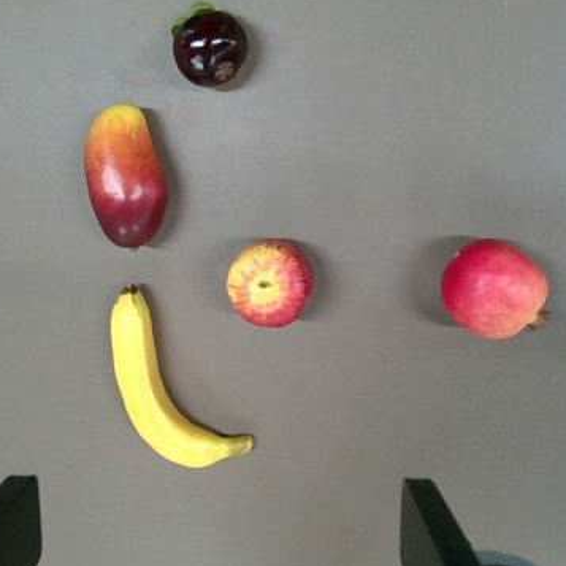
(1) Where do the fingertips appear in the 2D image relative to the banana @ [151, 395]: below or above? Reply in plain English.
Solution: In the 2D image, the fingertips are below the banana @ [151, 395].
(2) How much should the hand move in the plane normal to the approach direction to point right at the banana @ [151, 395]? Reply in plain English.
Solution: Aligning the claw with the banana @ [151, 395] in the gripper's own frame takes 90 mm left and 83 mm down.
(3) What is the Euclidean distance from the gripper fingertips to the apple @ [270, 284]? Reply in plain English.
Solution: From the end effector fingertips to the apple @ [270, 284] it is 341 mm.
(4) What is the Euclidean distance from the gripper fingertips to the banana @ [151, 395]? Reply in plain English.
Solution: From the end effector fingertips to the banana @ [151, 395] it is 419 mm.
